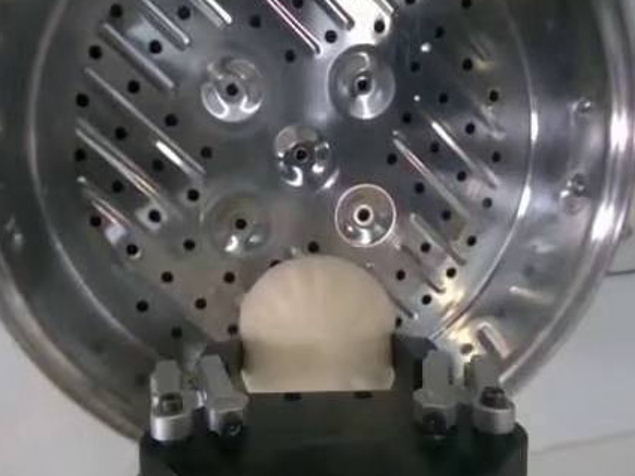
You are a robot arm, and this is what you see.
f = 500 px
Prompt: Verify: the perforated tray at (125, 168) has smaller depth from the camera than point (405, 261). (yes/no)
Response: Yes.

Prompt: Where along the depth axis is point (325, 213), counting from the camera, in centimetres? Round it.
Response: Somewhere near 29 centimetres.

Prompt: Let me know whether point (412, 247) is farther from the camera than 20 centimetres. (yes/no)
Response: Yes.

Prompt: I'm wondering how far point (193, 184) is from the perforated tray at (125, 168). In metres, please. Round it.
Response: The distance is about 0.04 metres.

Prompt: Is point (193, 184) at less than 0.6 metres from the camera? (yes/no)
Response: Yes.

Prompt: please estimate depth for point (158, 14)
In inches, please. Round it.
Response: Point (158, 14) sits about 10 inches away.

